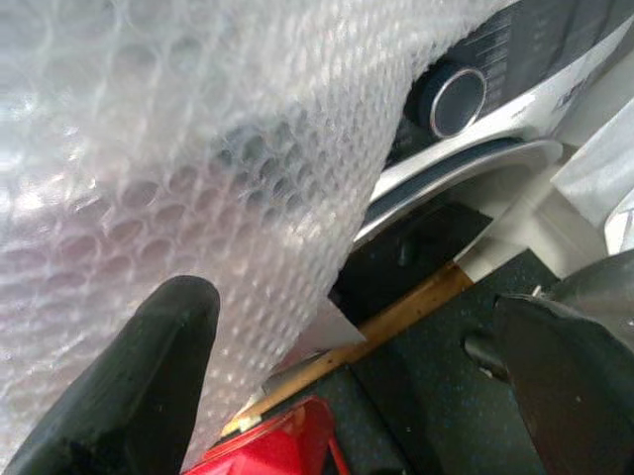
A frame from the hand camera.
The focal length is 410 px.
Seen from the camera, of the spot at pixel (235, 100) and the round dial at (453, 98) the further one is the round dial at (453, 98).
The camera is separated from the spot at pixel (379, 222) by 34.9 cm.
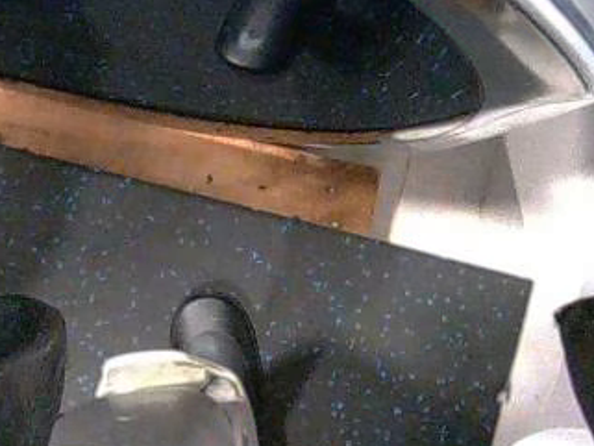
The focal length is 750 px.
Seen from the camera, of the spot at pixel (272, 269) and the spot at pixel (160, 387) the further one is the spot at pixel (272, 269).
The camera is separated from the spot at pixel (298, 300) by 61.4 cm.
